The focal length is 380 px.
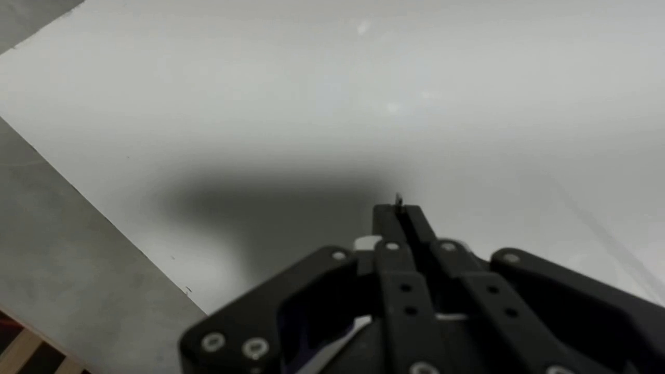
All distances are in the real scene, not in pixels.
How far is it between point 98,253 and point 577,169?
1.187ft

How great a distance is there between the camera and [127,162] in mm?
252

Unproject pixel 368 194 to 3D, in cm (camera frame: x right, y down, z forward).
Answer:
(2.5, 0.3, 27.5)

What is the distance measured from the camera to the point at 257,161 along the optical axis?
0.839 ft

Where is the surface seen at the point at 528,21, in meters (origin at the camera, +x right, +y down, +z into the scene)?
(0.111, -0.096, 0.217)

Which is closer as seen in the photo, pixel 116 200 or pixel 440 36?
pixel 440 36

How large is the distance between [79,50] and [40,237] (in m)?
0.15

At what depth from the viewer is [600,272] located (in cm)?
32.7

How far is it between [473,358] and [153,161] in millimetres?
232

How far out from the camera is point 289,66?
0.22 metres

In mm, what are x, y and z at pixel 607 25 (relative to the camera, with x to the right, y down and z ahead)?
(158, -95, 220)

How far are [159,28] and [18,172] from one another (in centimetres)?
14.5

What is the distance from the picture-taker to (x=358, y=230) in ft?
0.96

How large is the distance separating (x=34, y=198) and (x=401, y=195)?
0.26 meters

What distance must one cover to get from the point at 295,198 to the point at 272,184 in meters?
0.02

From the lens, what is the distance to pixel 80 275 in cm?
30.7

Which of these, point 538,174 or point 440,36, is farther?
point 538,174

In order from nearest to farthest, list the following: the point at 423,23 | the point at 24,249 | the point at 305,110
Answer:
1. the point at 423,23
2. the point at 305,110
3. the point at 24,249

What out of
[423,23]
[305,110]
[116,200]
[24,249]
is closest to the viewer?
[423,23]

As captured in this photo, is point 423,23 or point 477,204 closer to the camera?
point 423,23

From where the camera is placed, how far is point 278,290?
0.335ft

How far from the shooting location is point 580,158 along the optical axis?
0.877 feet

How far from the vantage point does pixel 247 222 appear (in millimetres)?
282
